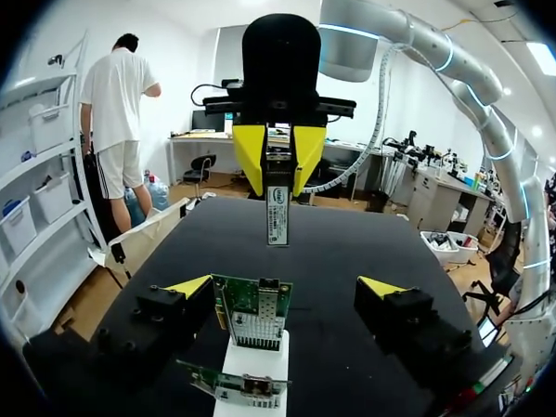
Q1. Compute the norm of the vector from the optical module seen at x=277, y=213 to the surface at x=176, y=304. (Unit: metres) Format: JSON
A1. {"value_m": 0.09}

Q2. From where the camera sits, does the optical module seen at x=277, y=213 lie nearer than the surface at x=215, y=61? Format: JSON
A2. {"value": true}

Q3. What distance is the surface at x=334, y=131 from the camera at (metres)? Format: JSON
A3. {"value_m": 2.61}

